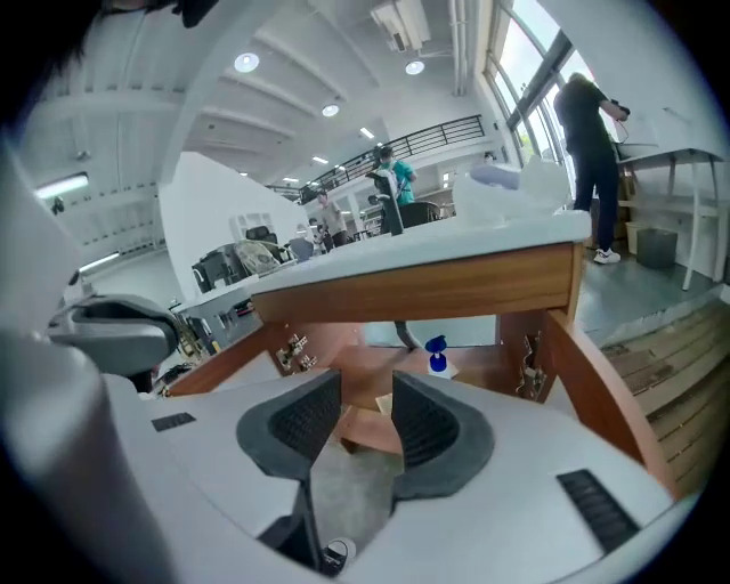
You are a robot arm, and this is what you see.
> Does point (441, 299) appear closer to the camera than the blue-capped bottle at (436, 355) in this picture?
Yes.
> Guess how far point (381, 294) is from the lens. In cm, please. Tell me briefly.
It's 22.4 cm away.
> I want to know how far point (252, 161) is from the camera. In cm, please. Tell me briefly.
Looks like 591.2 cm.
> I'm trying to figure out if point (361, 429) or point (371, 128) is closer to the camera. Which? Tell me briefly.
Point (361, 429) is nearer.
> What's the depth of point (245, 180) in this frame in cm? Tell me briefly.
Roughly 353.7 cm.
